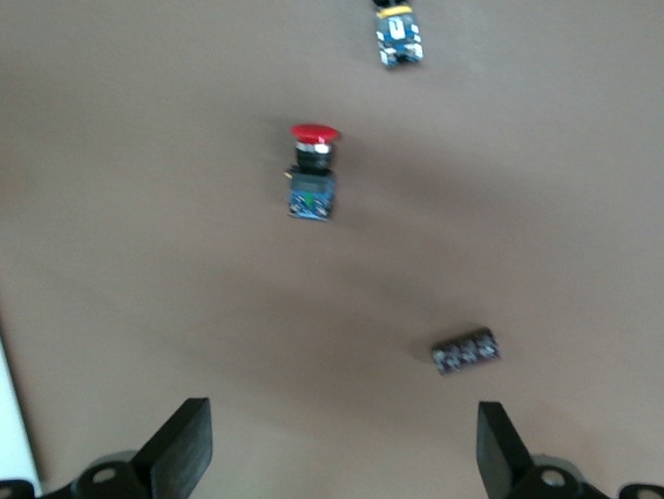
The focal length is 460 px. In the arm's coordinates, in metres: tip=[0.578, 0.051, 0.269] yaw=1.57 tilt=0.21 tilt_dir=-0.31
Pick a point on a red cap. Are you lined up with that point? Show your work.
Red cap: pixel (306, 133)
Where the gripper would land: (381, 220)
Gap right in the picture ~ -0.059 m
Gap up in the picture ~ 0.083 m
Picture right, in the arm's axes = (cos(yaw), sin(yaw)) = (cos(1.57), sin(1.57)) = (0.001, 1.000)
Picture up, in the arm's axes = (-sin(yaw), cos(yaw)) = (-1.000, 0.001)
Move = gap right * picture right + gap up * picture up = -0.059 * (0.001, 1.000) + 0.083 * (-1.000, 0.001) = (-0.083, -0.059) m
Target = tip + move = (0.578, 0.051) + (-0.083, -0.059) = (0.495, -0.008) m
Length of the move = sqrt((-0.083)**2 + (-0.059)**2) = 0.102 m
Lined up (within 0.02 m)? 0.102 >= 0.02, so no
